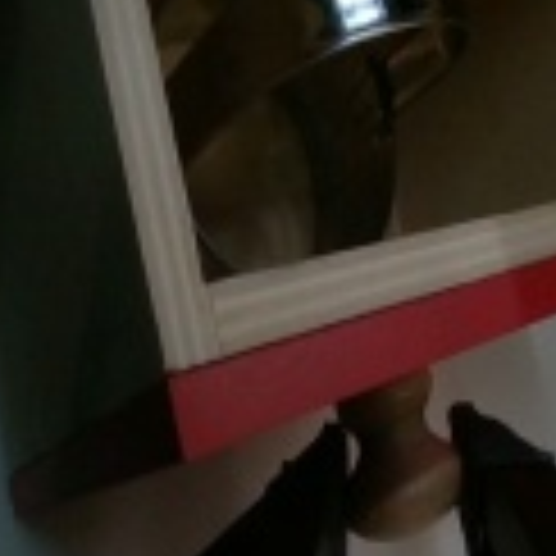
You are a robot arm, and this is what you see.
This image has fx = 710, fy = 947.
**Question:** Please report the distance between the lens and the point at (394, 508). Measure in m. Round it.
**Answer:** 0.12

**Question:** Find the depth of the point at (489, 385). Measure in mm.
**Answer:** 224

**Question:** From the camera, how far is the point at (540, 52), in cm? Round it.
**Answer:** 17

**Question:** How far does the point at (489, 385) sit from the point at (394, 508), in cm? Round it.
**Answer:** 11

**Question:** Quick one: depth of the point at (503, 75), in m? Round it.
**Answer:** 0.18

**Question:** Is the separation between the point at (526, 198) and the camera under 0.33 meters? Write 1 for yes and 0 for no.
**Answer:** 1

